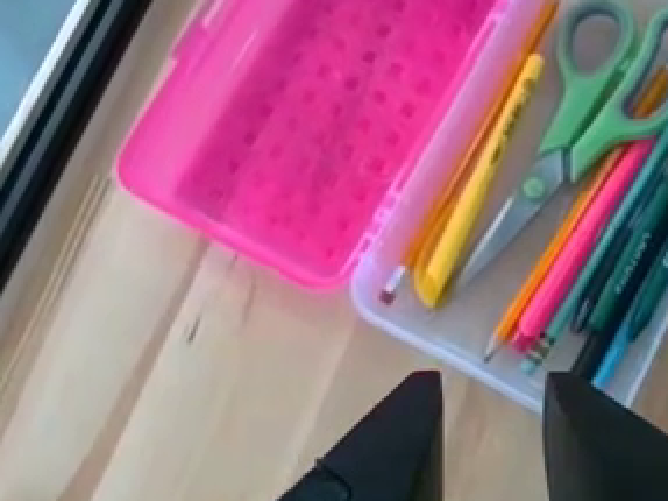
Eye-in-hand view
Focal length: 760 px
Give me the range from the camera to the point at (315, 245). [cm] Tell me briefly. Roughly 38.5 centimeters.
Please tell me the depth of the point at (31, 378) as seen from the camera. [cm] Tell me briefly. Estimated at 40.6 centimeters.
What's the camera depth reading for the point at (324, 85) in cm? Tell me briefly. Roughly 40.7 centimeters.
Depth reading at the point at (145, 68) in cm? Tell me briefly. I'd say 43.9 centimeters.
Estimate how far from the lens the point at (57, 443) is. [cm] Tell me briefly. Close to 39.3 centimeters.
